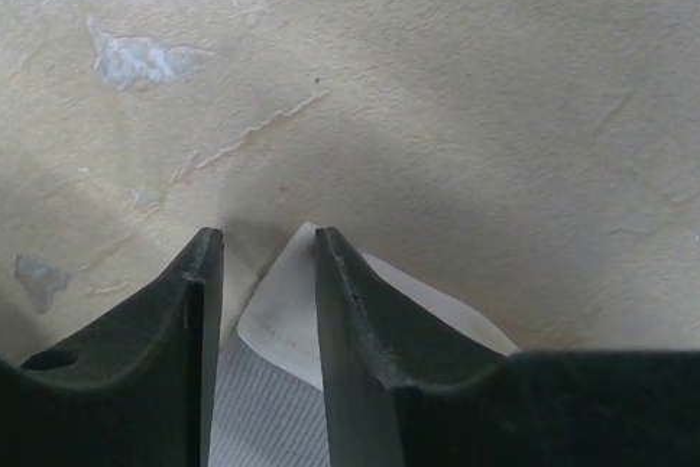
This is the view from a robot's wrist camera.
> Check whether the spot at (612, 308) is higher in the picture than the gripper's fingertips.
No.
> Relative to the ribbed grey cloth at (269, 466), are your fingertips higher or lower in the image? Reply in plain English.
The fingertips are higher in the image.
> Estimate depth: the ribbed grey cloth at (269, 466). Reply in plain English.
The z-distance from the camera to the ribbed grey cloth is 18.1 cm.
